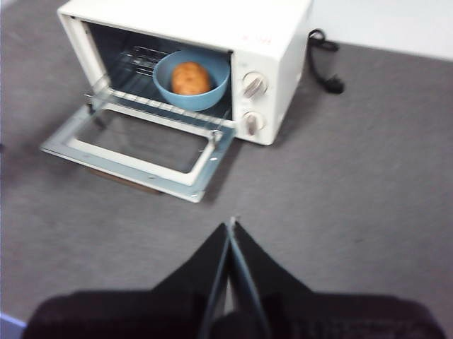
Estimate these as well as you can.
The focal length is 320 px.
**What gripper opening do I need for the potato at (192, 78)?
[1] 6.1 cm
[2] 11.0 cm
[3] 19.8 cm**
[1] 6.1 cm

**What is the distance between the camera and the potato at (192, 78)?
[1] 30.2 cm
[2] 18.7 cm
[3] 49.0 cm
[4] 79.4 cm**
[3] 49.0 cm

